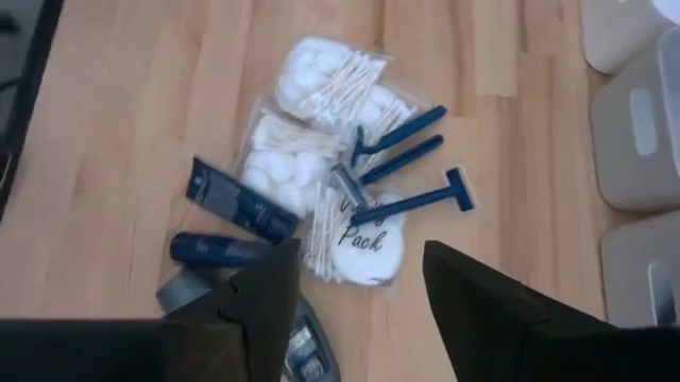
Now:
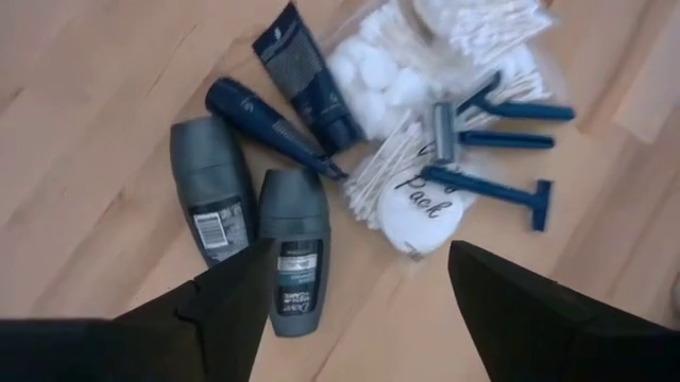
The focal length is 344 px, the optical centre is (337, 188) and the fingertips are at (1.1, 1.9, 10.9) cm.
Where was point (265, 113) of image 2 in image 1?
[216, 244]
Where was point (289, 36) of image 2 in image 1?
[207, 178]
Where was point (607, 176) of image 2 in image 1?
[497, 137]
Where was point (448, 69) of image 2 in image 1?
[330, 136]
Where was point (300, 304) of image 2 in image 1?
[315, 370]
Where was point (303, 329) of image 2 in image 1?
out of view
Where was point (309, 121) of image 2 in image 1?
[253, 229]
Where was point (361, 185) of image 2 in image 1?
[315, 254]
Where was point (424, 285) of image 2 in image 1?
[407, 300]
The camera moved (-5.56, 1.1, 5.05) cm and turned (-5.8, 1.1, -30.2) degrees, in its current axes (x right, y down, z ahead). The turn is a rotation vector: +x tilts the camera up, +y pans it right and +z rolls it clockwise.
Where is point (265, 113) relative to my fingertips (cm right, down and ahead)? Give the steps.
Match in image 1: (216, 244)
Lens distortion: small
Corrected for the turn = (216, 244) rotated by (5.8, -1.1, 30.2) degrees = (206, 140)
Shift in x = 206 - 265 = -59 px
Pixels from centre = 206 - 337 = -131 px
Depth = (focal length × move right - pixels from centre × move ahead) / shift = (344 × (-5.56) - (-131) × 5.05) / (-59) = (-1912.64 - (-661.55)) / (-59) = -1251.09 / (-59) = 21.2 cm
Right of the camera = (x - centre x) × depth / focal length = (265 - 337) × 21.2 / 344 = -4.4 cm
Down from the camera = (y - centre y) × depth / focal length = (113 - 188) × 21.2 / 344 = -4.6 cm
Offset = (right, down, depth) - fingertips = (-4.4, -4.6, 21.2) - (1.1, 1.9, 10.9) = (-5.5, -6.5, 10.3) cm
Would closing now pinch that exact spot? no
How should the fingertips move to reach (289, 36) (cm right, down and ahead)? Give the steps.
Match in image 1: (207, 178)
Lens distortion: small
Corrected for the turn = (207, 178) rotated by (5.8, -1.1, 30.2) degrees = (230, 77)
Shift in x = 230 - 289 = -59 px
Pixels from centre = 230 - 337 = -107 px
Depth = (focal length × move right - pixels from centre × move ahead) / shift = (344 × (-5.56) - (-107) × 5.05) / (-59) = (-1912.64 - (-540.35)) / (-59) = -1372.29 / (-59) = 23.3 cm
Right of the camera = (x - centre x) × depth / focal length = (289 - 337) × 23.3 / 344 = -3.3 cm
Down from the camera = (y - centre y) × depth / focal length = (36 - 188) × 23.3 / 344 = -10.3 cm
Offset = (right, down, depth) - fingertips = (-3.3, -10.3, 23.3) - (1.1, 1.9, 10.9) = (-4.4, -12.2, 12.4) cm
Would closing now pinch that exact spot? no
